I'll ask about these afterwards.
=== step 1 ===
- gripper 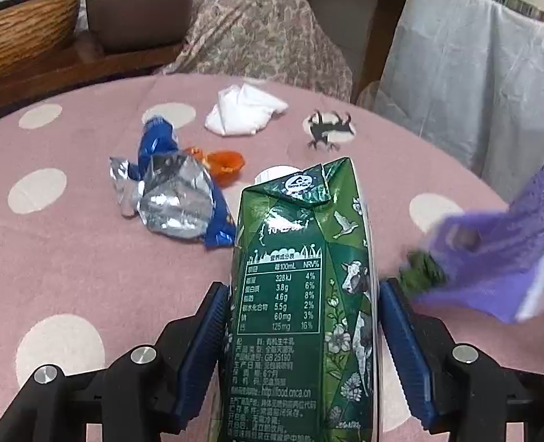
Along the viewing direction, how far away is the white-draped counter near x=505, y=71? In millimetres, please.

537 millimetres

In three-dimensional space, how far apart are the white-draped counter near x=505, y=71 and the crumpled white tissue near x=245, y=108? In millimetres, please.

539 millimetres

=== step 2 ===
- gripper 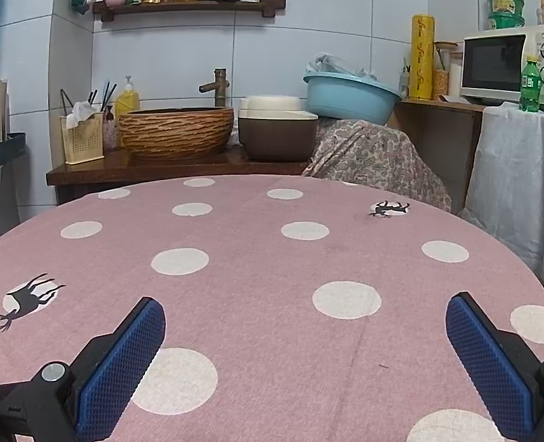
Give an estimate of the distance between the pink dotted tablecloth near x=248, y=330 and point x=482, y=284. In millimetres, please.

270 millimetres

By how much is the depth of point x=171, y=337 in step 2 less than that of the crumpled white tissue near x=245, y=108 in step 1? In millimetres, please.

109 millimetres

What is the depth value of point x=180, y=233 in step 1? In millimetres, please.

260 millimetres

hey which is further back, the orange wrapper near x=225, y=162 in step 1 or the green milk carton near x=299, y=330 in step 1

the orange wrapper

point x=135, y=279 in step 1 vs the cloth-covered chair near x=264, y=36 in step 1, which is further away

the cloth-covered chair near x=264, y=36 in step 1

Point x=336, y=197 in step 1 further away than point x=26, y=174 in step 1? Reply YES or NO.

NO

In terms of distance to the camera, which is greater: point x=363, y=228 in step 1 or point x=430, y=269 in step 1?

point x=430, y=269 in step 1

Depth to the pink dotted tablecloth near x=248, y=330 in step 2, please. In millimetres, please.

298 millimetres

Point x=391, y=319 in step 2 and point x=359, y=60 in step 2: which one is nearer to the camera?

point x=391, y=319 in step 2

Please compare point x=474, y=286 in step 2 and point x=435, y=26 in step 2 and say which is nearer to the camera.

point x=474, y=286 in step 2

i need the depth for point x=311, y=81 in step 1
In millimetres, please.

901 millimetres

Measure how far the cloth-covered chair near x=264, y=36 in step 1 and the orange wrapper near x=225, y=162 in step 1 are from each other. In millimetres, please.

566 millimetres

